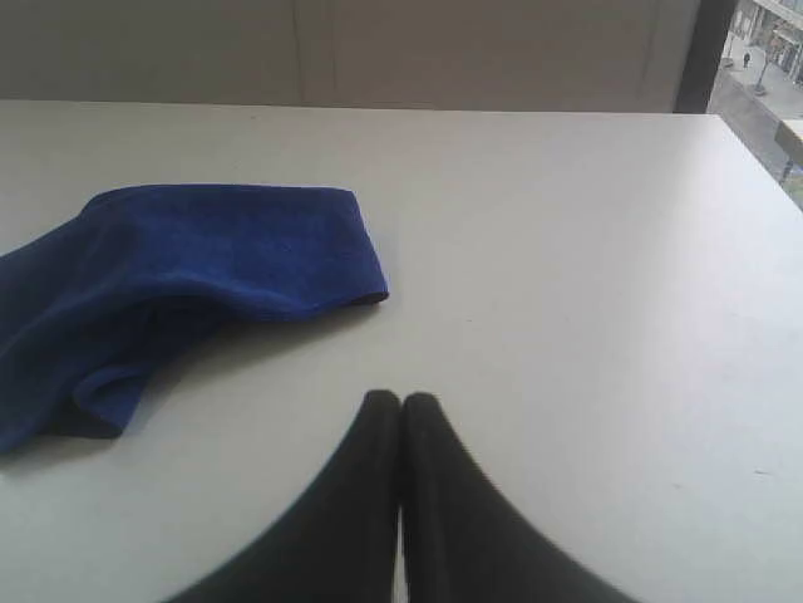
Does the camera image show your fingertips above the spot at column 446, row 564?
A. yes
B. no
A.

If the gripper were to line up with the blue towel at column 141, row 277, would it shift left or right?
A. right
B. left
B.

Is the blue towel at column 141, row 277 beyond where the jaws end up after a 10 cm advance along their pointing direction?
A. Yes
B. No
A.

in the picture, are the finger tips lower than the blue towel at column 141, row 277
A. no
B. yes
B.

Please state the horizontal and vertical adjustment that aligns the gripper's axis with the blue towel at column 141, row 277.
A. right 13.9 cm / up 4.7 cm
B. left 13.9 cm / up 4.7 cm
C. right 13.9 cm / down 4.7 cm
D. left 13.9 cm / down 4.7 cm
D.

